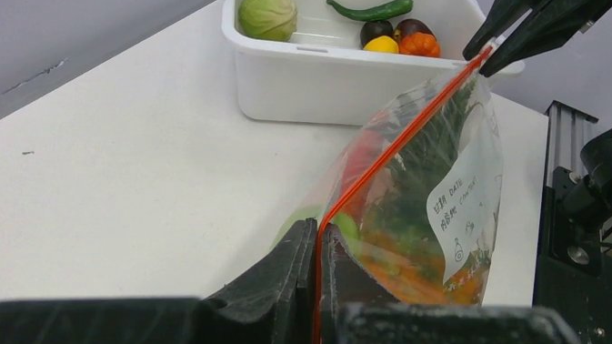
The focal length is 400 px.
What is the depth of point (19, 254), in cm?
39.6
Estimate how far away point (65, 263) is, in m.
0.40
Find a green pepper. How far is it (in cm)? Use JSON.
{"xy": [395, 7], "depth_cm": 73.7}
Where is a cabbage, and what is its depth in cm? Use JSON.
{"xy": [268, 7], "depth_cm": 64.5}
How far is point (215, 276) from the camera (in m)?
0.42
